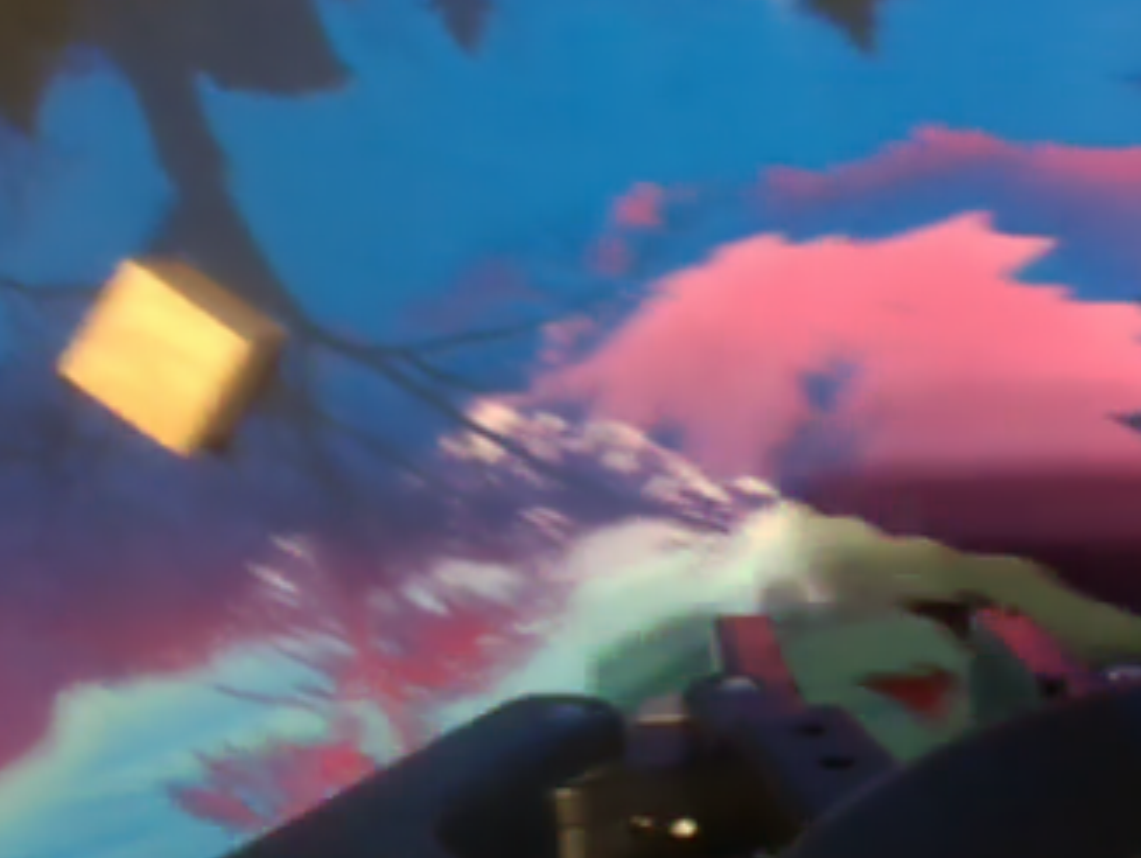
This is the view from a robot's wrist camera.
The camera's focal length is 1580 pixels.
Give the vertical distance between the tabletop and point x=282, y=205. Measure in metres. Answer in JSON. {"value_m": 0.000}
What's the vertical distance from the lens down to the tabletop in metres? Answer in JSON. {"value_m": 0.357}
